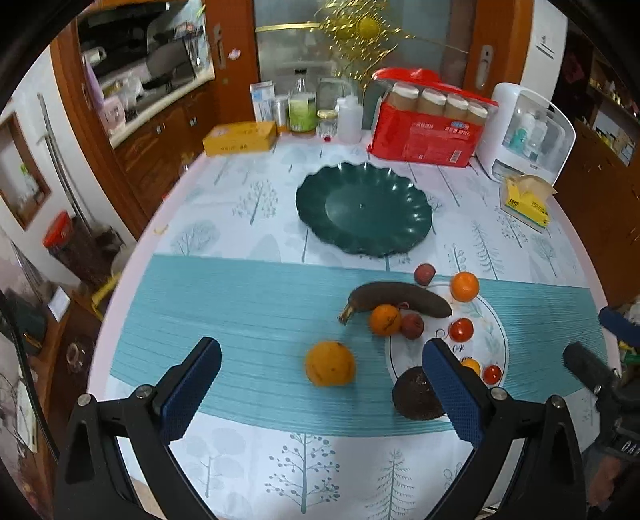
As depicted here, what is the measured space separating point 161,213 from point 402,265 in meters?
0.47

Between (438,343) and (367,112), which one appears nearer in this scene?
(438,343)

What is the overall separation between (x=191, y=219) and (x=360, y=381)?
396 millimetres

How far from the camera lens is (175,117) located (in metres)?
1.20

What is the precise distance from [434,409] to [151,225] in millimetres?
555

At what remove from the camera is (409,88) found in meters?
0.37

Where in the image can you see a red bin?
(60, 234)

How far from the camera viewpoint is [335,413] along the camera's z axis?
9.59 inches

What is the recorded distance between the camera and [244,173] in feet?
1.61

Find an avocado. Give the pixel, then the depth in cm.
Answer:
[416,394], 21.0 cm

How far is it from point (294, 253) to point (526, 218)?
53.7 centimetres

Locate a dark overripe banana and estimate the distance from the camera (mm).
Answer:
(398,298), 296 mm

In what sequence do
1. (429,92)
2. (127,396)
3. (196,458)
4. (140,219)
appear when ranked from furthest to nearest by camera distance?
(140,219) → (429,92) → (127,396) → (196,458)

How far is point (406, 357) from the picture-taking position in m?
0.28

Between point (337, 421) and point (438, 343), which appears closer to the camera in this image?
point (438, 343)

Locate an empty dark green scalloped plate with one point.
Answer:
(364,208)

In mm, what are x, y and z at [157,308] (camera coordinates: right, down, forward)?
(-243, 56, 312)

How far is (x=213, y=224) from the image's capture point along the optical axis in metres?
0.41

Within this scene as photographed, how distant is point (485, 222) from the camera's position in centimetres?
41.9

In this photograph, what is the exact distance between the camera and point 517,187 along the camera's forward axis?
1.343 feet

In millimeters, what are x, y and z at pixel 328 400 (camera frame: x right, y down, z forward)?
(11, 147, 252)
